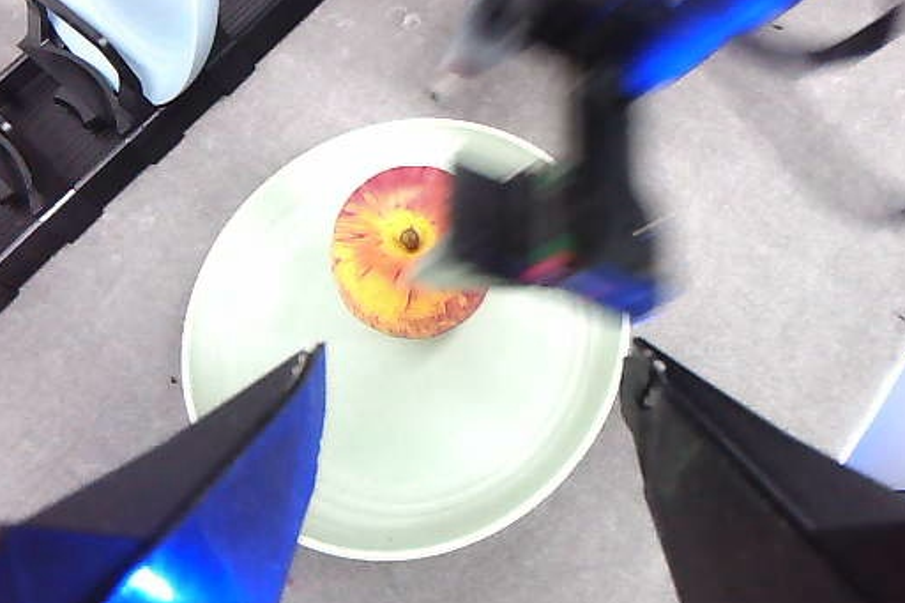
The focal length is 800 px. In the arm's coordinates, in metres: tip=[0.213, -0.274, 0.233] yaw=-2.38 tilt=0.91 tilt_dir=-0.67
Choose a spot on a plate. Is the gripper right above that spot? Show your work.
Plate: at (456, 427)
Where the gripper would land: (576, 553)
Offset right in the image ≈ -0.047 m
Offset up in the image ≈ 0.049 m
Image right, in the arm's axes = (cos(yaw), sin(yaw)) = (cos(-2.38), sin(-2.38)) = (-0.724, -0.690)
Image up, in the arm's axes = (-sin(yaw), cos(yaw)) = (0.690, -0.724)
Move = offset right · image right + offset up · image up = -0.047 · (-0.724, -0.690) + 0.049 · (0.690, -0.724) = (0.068, -0.003) m
Goal = tip + move = (0.213, -0.274) + (0.068, -0.003) = (0.281, -0.277) m
Length of the move = √(0.068² + (-0.003)²) = 0.068 m
Lined up (within 0.02 m)? 0.068 ≥ 0.02, so no
